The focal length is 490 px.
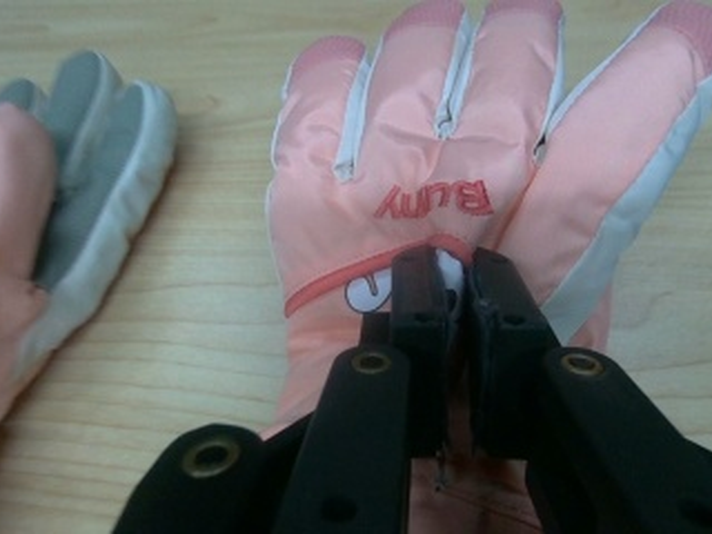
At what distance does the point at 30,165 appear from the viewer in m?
0.166

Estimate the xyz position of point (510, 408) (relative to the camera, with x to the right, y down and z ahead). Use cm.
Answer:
(2.5, 2.3, 7.6)

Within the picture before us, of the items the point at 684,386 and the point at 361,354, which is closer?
the point at 361,354

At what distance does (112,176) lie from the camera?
0.600 ft

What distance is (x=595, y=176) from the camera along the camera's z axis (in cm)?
10.6

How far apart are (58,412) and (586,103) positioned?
188 mm

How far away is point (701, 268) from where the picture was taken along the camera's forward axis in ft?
0.519

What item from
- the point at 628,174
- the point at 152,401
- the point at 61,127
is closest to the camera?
the point at 628,174

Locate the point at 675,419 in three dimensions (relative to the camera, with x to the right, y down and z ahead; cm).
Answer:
(9.7, 4.6, 13.7)

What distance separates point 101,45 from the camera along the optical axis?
27.0cm

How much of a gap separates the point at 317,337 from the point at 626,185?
82mm

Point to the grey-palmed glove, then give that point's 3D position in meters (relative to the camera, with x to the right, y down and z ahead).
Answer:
(63, 201), at (-0.103, -0.023, 0.180)

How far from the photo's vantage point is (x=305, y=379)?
0.118 metres

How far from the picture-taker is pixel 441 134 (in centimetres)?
12.8

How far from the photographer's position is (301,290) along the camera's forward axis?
13.1 cm

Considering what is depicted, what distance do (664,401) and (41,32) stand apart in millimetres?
349

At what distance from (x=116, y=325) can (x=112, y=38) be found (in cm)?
17.4

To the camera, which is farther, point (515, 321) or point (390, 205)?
point (390, 205)
